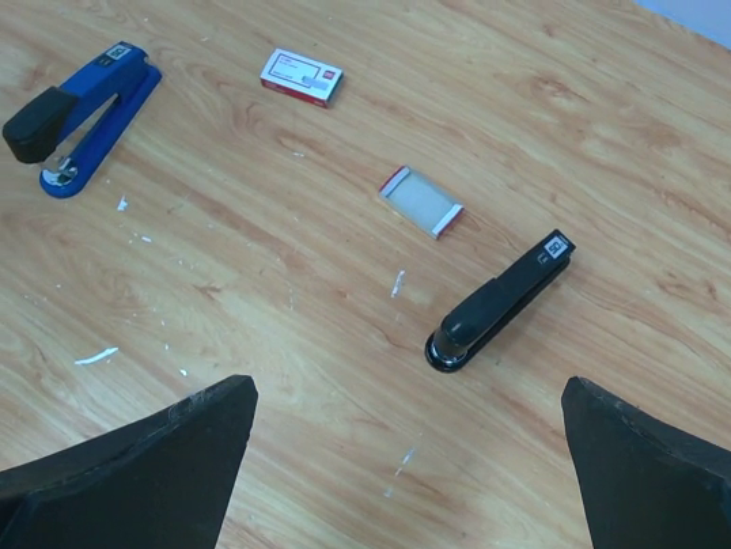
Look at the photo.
If we only count the gripper's forward direction, how far is the black stapler located at x=489, y=309 from the fingertips (mm)? Answer: 180mm
How much lateral travel brings the tool tip in line with the black stapler located at x=489, y=309 (mm)? Answer: 51mm to the right
